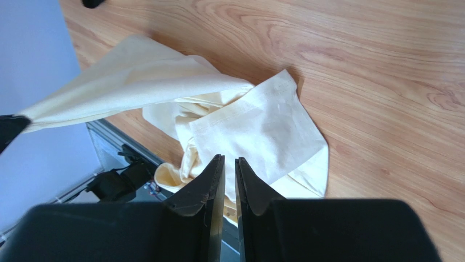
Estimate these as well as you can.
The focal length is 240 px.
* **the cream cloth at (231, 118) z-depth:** 30.8 centimetres
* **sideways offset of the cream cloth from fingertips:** right by 0.3 centimetres
